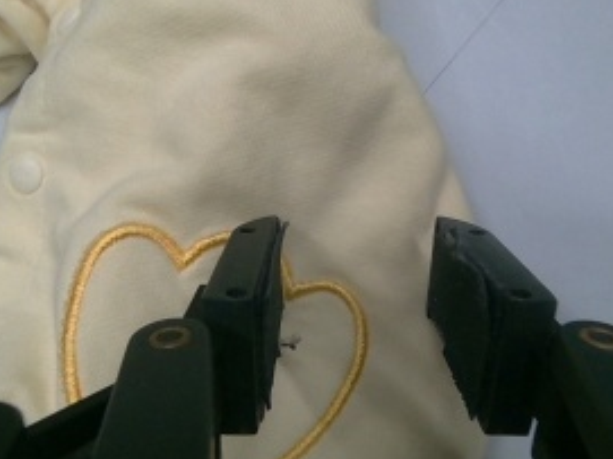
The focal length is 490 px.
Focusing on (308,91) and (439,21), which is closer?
(308,91)

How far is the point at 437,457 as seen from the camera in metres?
0.09

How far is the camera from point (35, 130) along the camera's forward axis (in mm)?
132

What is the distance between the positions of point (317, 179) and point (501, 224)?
0.05 metres

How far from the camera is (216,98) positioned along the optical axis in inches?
4.20

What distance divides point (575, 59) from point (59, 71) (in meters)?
0.14

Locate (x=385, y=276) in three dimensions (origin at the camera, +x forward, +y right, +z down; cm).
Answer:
(10.2, 1.7, 1.0)

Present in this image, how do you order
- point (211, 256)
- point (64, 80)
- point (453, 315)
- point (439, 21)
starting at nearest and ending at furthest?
point (453, 315) → point (211, 256) → point (64, 80) → point (439, 21)

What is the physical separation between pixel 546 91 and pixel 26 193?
14.2 centimetres

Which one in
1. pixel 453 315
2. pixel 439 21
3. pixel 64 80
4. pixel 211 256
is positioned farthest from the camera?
pixel 439 21

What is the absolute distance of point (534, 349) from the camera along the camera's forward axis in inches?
2.72

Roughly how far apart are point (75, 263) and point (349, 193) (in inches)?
2.35

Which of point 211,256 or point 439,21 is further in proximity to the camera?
point 439,21

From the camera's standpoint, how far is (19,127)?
0.444ft

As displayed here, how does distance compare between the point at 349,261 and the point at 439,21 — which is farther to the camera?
the point at 439,21

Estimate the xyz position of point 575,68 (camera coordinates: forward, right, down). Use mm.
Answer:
(140, 78, -46)

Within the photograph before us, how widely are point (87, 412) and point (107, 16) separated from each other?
99 millimetres

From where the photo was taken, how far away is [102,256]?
0.10 metres

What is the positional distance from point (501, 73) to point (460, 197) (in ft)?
0.17

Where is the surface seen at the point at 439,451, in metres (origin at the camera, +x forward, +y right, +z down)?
(0.091, 0.025, 0.042)

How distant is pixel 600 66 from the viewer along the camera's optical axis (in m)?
0.14

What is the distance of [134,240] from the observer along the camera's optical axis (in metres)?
0.10

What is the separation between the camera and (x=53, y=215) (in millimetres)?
118
